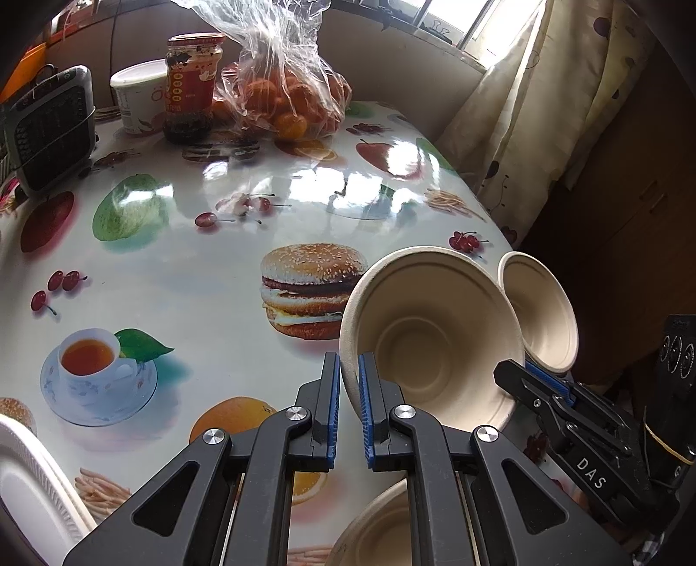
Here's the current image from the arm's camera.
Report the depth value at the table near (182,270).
16.9 cm.
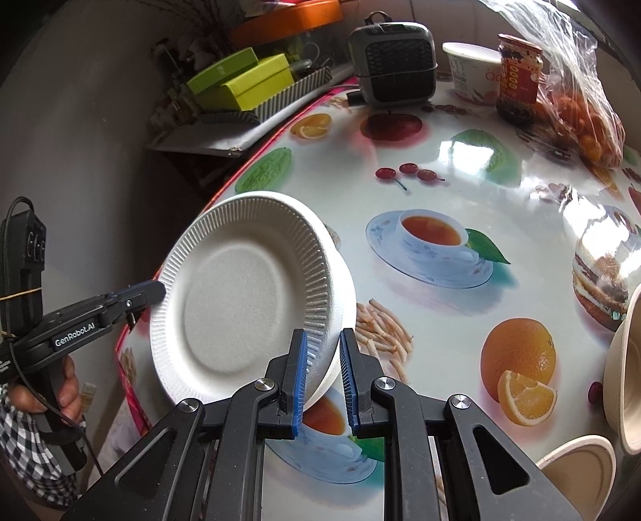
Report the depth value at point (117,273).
82.8 cm.
